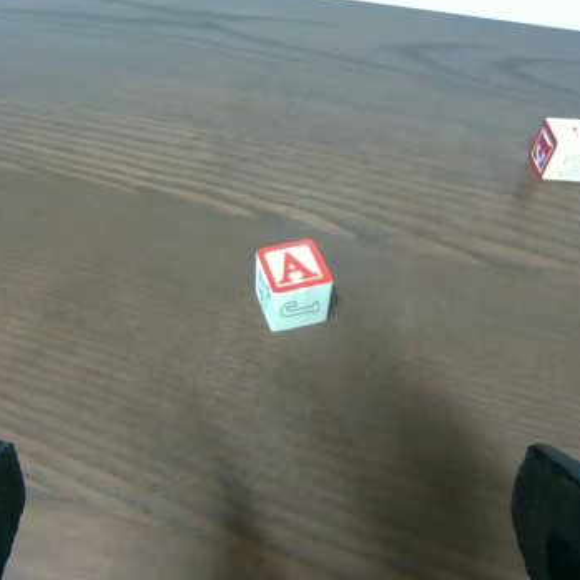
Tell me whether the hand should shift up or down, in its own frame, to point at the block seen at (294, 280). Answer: down
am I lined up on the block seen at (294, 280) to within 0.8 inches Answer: no
